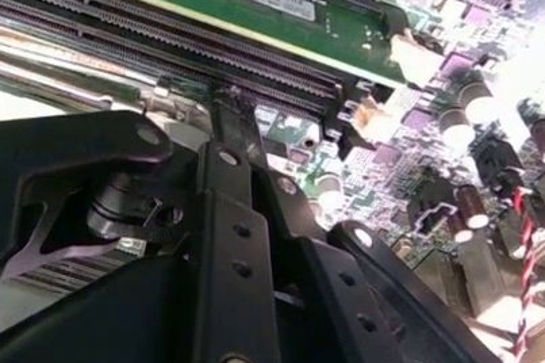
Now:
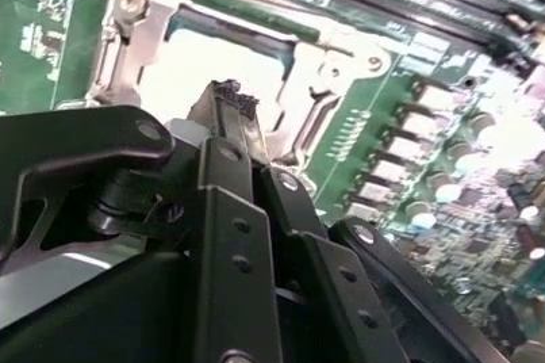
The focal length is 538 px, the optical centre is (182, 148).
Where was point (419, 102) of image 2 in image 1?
hidden
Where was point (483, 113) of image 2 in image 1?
[328, 172]
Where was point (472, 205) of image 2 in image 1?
hidden
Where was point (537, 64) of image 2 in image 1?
[353, 145]
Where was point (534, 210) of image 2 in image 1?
hidden
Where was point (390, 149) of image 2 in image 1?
hidden
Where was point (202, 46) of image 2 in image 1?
[13, 104]
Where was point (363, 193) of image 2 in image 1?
hidden
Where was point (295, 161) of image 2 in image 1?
hidden
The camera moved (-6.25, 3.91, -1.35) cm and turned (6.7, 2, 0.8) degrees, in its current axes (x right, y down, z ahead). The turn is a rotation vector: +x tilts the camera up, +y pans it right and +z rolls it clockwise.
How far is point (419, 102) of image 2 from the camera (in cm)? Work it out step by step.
Same point in image 1: hidden, so can't triangulate
Depth by eye ≈ 17.5 cm
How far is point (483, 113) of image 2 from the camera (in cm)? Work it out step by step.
Same point in image 1: (328, 172)
Lens distortion: small
Corrected for the turn = (328, 172) rotated by (-6.7, -2, -0.8) degrees = (310, 233)
Parallax in x = 310 − 483 = -173 px
Pixels from centre = 310 − 182 = 128 px
Depth = (focal length × move right − pixels from centre × move ahead) / parallax = (538 × (-6.25) − 128 × (-1.35)) / (-173) = (-3362.5 − (-172.8)) / (-173) = -3189.7 / (-173) = 18.4 cm
